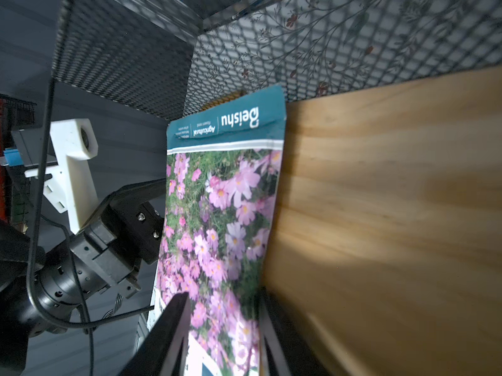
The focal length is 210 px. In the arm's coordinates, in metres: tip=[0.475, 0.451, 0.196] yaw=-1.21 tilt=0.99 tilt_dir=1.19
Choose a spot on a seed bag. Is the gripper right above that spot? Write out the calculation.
Seed bag: pixel (220, 212)
Where the gripper would land: (228, 304)
Error right in the image ≈ -0.004 m
Error up in the image ≈ 0.039 m
Image right, in the arm's axes = (cos(yaw), sin(yaw)) = (cos(-1.21), sin(-1.21)) = (0.353, -0.936)
Image up, in the arm's axes = (-sin(yaw), cos(yaw)) = (0.936, 0.353)
Move = error right * image right + error up * image up = -0.004 * (0.353, -0.936) + 0.039 * (0.936, 0.353) = (0.035, 0.018) m
Goal = tip + move = (0.475, 0.451) + (0.035, 0.018) = (0.510, 0.469) m
Length of the move = sqrt(0.035^2 + 0.018^2) = 0.039 m
Lined up (within 0.02 m)? 0.039 >= 0.02, so no
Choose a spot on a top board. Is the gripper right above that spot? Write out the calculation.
Top board: pixel (391, 212)
Where the gripper would land: (228, 304)
Error right in the image ≈ 0.060 m
Error up in the image ≈ 0.038 m
Image right, in the arm's axes = (cos(yaw), sin(yaw)) = (cos(-1.21), sin(-1.21)) = (0.353, -0.936)
Image up, in the arm's axes = (-sin(yaw), cos(yaw)) = (0.936, 0.353)
Move = error right * image right + error up * image up = 0.060 * (0.353, -0.936) + 0.038 * (0.936, 0.353) = (0.057, -0.043) m
Goal = tip + move = (0.475, 0.451) + (0.057, -0.043) = (0.532, 0.408) m
Length of the move = sqrt(0.057^2 + (-0.043)^2) = 0.071 m
Lined up (within 0.02 m)? 0.071 >= 0.02, so no
